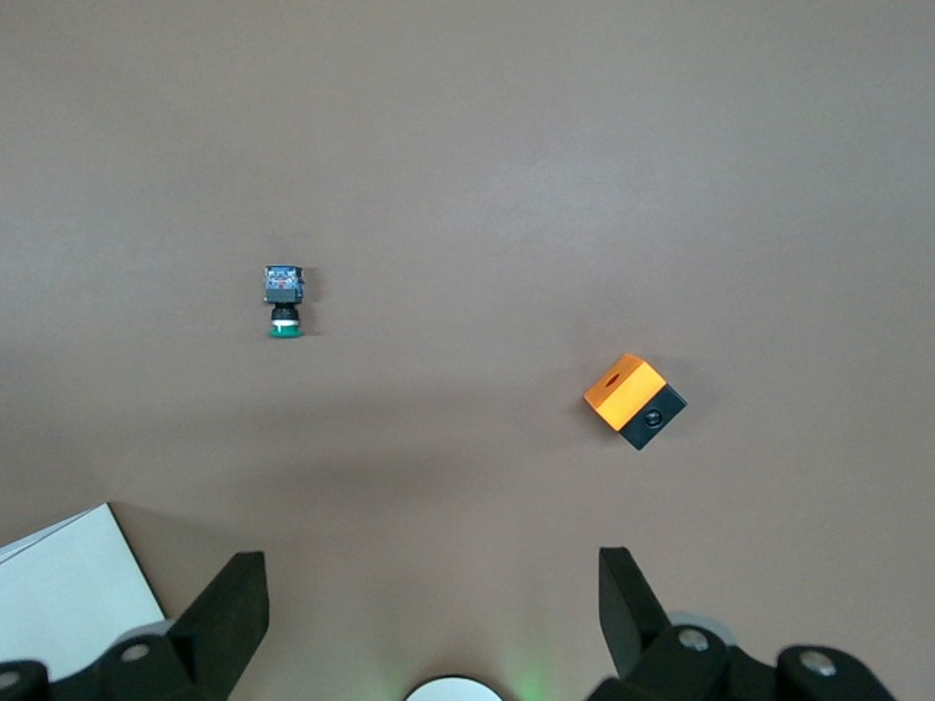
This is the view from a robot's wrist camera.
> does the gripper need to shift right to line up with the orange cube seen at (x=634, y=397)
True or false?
True
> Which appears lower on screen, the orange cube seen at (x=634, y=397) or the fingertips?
The fingertips
